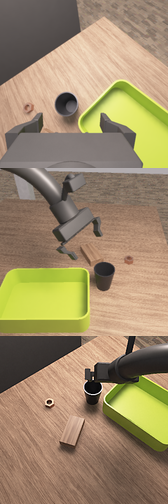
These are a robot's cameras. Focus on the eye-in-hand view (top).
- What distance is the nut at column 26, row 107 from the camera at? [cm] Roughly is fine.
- 34 cm
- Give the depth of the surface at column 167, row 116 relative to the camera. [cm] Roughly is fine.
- 26 cm
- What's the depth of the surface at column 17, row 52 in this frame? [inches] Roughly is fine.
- 23 in
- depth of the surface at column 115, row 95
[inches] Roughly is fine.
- 13 in
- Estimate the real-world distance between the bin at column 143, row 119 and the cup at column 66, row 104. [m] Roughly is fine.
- 0.24 m
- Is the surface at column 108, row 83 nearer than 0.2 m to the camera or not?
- Nope
